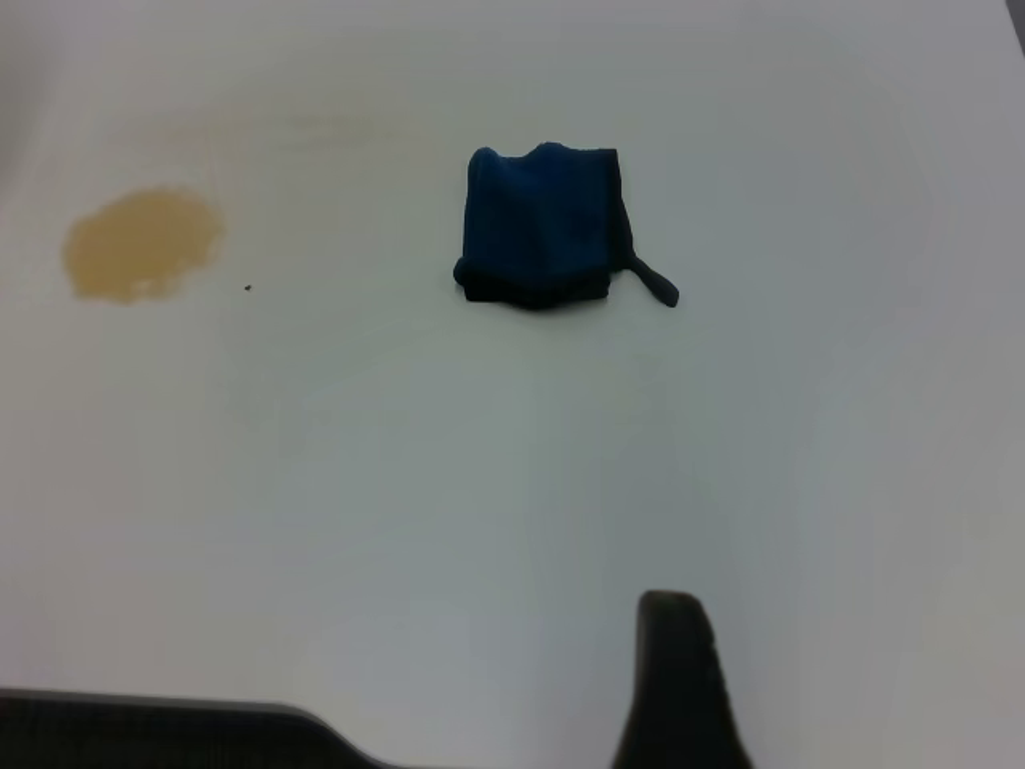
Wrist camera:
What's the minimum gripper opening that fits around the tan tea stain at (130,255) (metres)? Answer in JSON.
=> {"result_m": 0.097}
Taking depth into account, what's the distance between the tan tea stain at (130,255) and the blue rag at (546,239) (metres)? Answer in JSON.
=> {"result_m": 0.260}
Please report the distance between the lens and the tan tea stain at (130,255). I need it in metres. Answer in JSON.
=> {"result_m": 0.610}
